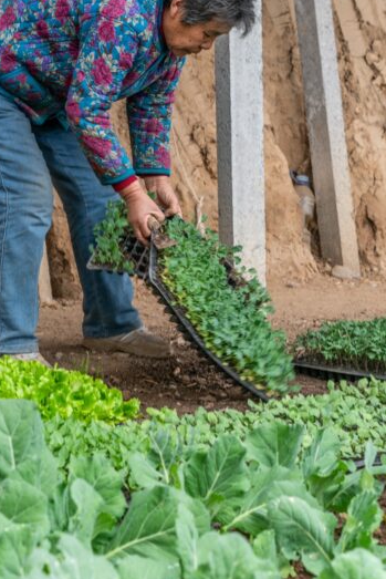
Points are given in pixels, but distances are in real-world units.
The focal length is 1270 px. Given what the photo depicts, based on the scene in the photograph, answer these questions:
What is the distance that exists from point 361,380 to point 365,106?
458cm

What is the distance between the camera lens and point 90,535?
2.36m

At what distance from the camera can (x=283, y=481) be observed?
272 centimetres

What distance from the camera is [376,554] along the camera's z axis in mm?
2387

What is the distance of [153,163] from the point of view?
5.53 metres

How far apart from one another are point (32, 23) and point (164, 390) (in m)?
1.56

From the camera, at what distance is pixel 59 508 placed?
2492mm

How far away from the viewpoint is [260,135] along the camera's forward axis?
20.5 ft

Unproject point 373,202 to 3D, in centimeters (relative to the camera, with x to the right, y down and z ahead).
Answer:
(126, -61, 890)

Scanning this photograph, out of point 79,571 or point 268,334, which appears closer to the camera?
point 79,571

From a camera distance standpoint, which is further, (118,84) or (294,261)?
(294,261)

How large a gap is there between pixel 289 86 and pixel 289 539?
655cm

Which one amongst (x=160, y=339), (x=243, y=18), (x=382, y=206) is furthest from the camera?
(x=382, y=206)

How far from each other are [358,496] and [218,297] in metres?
2.44

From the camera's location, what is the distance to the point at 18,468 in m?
2.55

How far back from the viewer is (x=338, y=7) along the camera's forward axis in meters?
9.09

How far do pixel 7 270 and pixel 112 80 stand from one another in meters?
0.92

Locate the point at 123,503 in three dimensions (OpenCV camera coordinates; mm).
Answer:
(-142, 436, 2599)

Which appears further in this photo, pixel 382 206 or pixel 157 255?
pixel 382 206

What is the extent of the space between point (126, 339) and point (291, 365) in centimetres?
95

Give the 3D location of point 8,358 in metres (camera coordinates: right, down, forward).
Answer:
(-0.64, 0.24, 4.40)

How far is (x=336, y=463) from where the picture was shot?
9.82 ft

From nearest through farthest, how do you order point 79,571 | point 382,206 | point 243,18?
point 79,571, point 243,18, point 382,206
